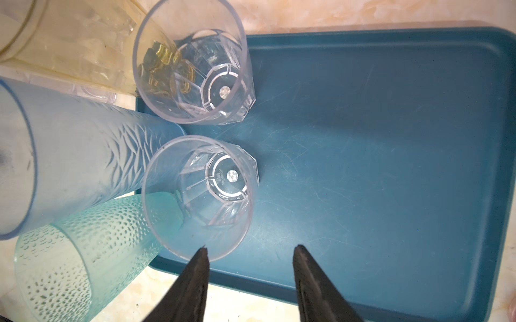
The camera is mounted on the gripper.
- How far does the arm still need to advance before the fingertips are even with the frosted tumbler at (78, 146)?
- about 3.2 centimeters
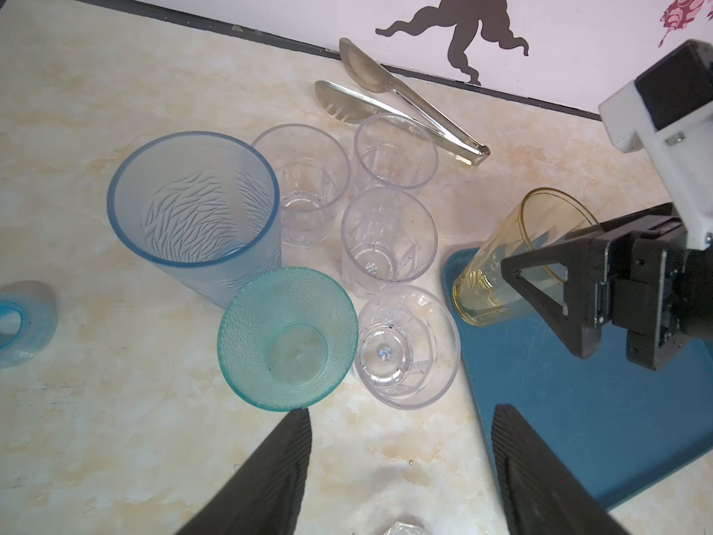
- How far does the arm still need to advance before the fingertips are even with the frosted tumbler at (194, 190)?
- about 14.8 centimeters
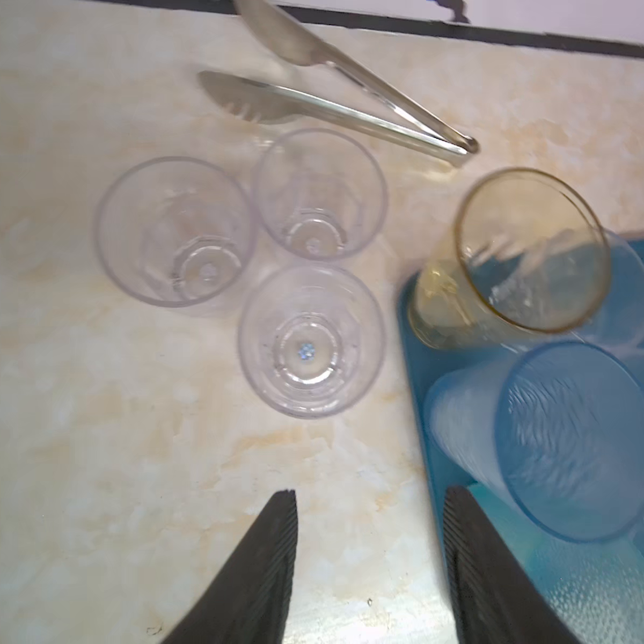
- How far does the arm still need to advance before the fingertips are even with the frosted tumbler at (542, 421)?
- about 6.4 centimeters
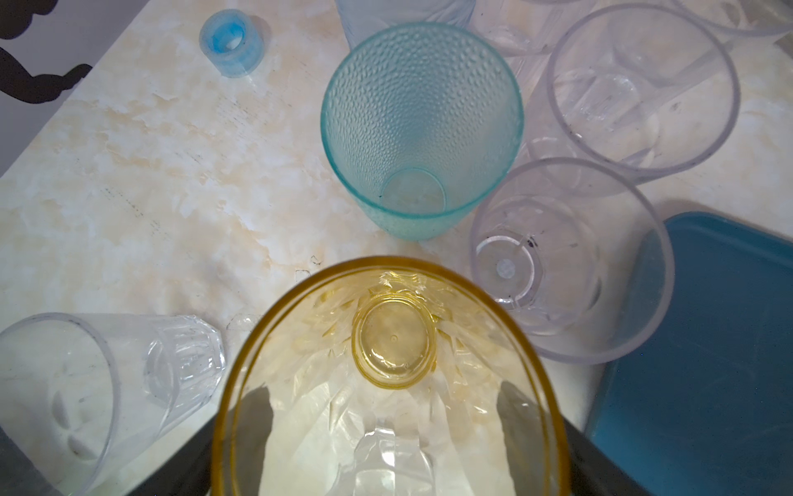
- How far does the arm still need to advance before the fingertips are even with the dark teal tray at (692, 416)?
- about 4.5 centimeters
